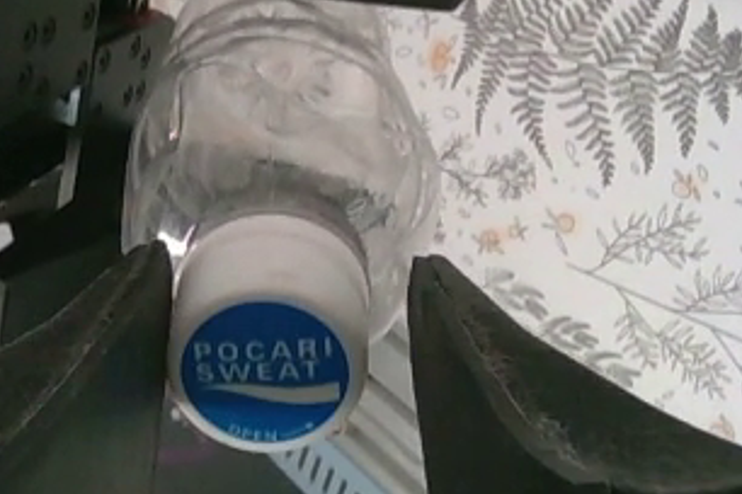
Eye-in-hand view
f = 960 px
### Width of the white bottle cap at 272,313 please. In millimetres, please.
Just about 26 mm.

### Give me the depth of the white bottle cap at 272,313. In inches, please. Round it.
Looks like 5 in.

